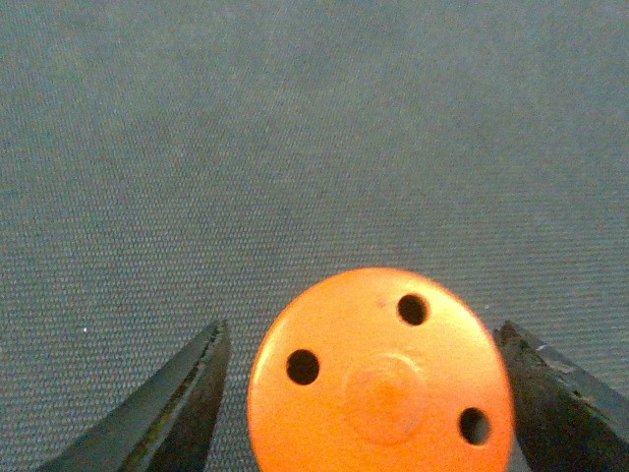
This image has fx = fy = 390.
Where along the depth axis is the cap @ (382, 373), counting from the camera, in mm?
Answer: 64 millimeters.
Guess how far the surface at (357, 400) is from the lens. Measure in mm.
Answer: 68 millimeters.
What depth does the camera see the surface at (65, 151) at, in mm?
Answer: 164 millimeters.
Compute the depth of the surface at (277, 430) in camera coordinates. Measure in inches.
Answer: 2.8 inches.
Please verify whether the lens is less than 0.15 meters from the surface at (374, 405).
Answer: Yes.
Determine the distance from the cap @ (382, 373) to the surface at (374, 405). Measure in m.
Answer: 0.007 meters.
